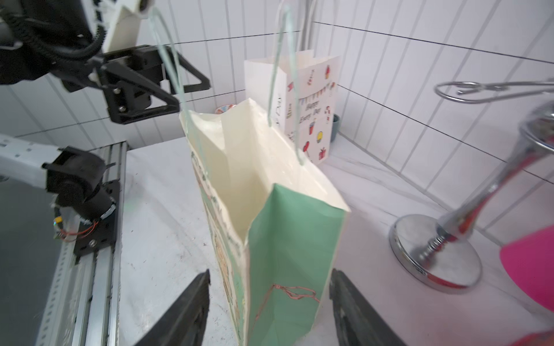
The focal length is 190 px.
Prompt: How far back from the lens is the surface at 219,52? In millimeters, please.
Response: It's 647 mm away.

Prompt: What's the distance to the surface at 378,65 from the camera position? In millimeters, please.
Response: It's 550 mm away.

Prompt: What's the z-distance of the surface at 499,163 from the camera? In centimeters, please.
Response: It's about 38.7 cm away.

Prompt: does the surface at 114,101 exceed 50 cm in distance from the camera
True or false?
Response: False

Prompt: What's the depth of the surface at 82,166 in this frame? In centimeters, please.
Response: It's roughly 37.3 cm from the lens.

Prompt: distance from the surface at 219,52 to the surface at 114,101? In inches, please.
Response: Best guess: 20.0 in.

